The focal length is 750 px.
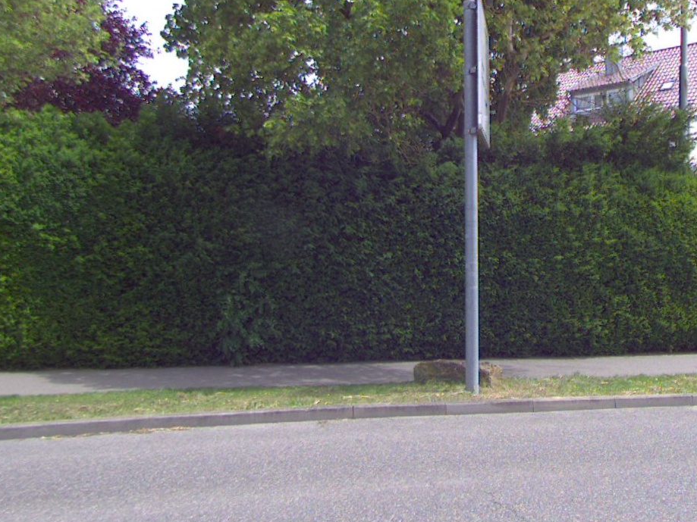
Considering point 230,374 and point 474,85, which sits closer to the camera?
point 474,85

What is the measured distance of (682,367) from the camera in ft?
34.1

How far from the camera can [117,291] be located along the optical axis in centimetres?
1171

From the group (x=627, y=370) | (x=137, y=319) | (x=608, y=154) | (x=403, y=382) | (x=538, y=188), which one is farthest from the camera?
(x=608, y=154)

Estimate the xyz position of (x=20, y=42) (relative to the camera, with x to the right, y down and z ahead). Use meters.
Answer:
(-3.09, -2.01, 7.46)

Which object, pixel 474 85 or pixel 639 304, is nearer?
pixel 474 85

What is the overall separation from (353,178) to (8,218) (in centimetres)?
515

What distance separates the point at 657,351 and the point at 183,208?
26.8 ft

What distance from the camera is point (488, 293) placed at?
12416 mm

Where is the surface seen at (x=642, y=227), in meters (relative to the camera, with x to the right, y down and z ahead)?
(5.21, -0.56, 12.78)

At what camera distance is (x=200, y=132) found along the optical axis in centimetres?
1232

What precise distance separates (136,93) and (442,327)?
22.4ft

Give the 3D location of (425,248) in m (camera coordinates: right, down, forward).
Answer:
(1.29, -0.20, 12.23)

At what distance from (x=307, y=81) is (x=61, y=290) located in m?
4.84

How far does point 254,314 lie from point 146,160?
2.78m

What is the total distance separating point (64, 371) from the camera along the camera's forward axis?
35.5 feet

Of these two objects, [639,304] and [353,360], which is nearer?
[353,360]

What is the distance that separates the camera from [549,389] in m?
8.44

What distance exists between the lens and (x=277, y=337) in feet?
39.4

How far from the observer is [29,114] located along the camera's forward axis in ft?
40.8

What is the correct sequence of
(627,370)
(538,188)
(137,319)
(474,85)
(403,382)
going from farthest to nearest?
(538,188) > (137,319) > (627,370) > (403,382) > (474,85)

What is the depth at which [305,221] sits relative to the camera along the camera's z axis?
11956 mm

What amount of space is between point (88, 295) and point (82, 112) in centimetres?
287
